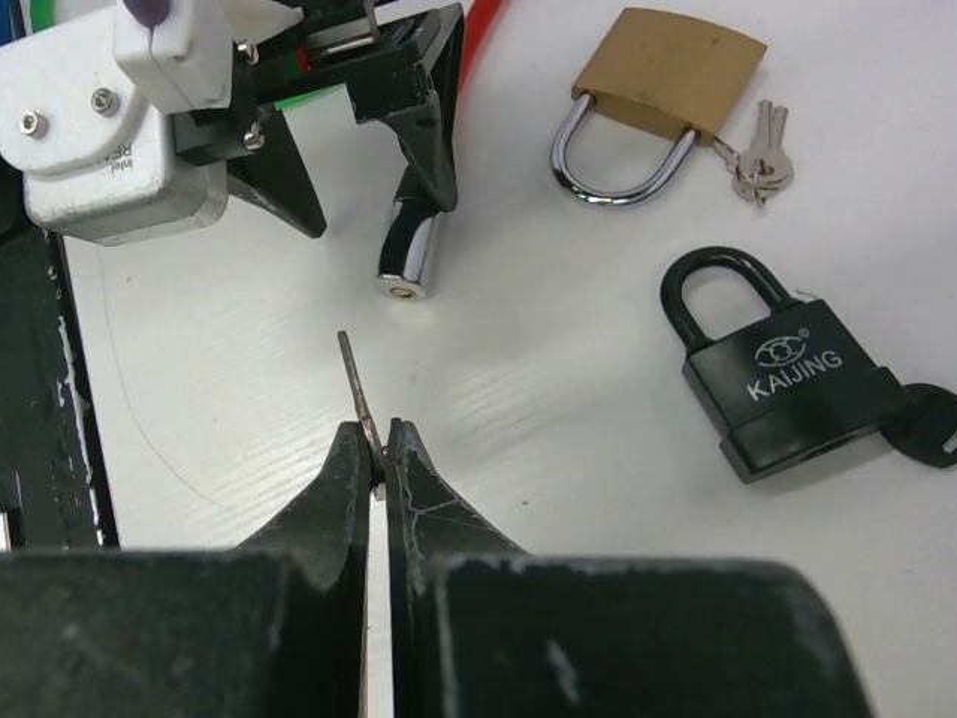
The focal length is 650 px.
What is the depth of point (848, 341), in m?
0.220
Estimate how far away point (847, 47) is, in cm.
28.3
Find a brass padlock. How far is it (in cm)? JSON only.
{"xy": [670, 68], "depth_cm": 28.2}
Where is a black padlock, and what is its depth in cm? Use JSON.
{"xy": [794, 392], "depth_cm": 21.6}
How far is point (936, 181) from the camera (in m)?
0.254
